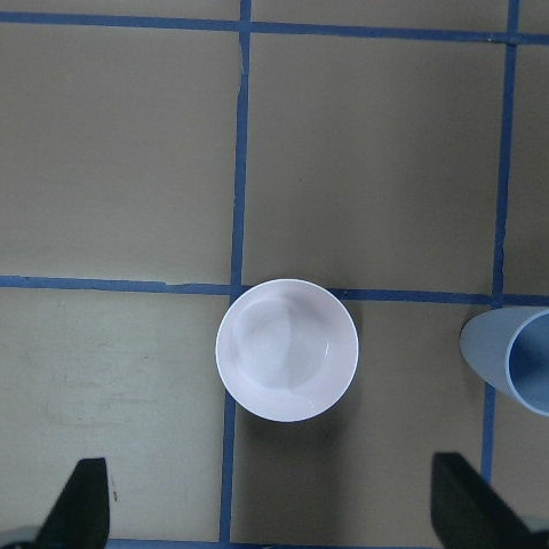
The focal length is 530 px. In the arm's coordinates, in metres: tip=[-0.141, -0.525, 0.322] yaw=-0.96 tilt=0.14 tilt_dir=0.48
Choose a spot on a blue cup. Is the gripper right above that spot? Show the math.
Blue cup: at (527, 351)
Going straight down, the gripper lands at: (236, 348)
Gap right in the picture: about 0.255 m
Gap up in the picture: about -0.006 m
Picture right, in the arm's axes = (cos(yaw), sin(yaw)) = (cos(-0.96), sin(-0.96)) = (0.574, -0.819)
Picture up, in the arm's axes = (-sin(yaw), cos(yaw)) = (0.819, 0.574)
Move = gap right * picture right + gap up * picture up = 0.255 * (0.574, -0.819) + (-0.006) * (0.819, 0.574) = (0.141, -0.212) m
Target = tip + move = (-0.141, -0.525) + (0.141, -0.212) = (0.000, -0.737) m
Length of the move = sqrt(0.141^2 + (-0.212)^2) = 0.255 m
Lined up (within 0.02 m)? 0.255 >= 0.02, so no
